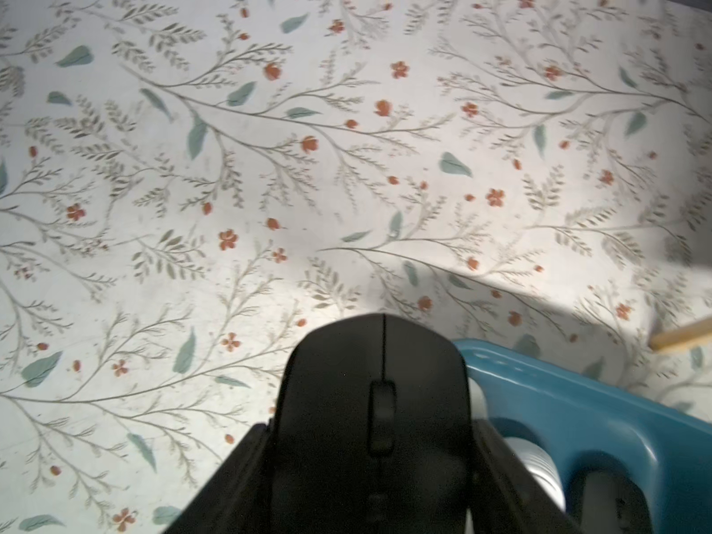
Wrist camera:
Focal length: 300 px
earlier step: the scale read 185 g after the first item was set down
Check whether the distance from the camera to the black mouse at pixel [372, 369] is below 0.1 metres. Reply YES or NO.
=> YES
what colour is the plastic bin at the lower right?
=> teal blue
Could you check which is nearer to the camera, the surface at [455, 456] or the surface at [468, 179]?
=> the surface at [455, 456]
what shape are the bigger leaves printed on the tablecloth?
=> pointed ovals
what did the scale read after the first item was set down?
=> the scale read 185 g.
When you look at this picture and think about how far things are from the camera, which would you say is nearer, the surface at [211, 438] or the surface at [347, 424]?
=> the surface at [347, 424]
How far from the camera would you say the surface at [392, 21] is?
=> 0.285 metres
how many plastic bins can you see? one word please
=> one
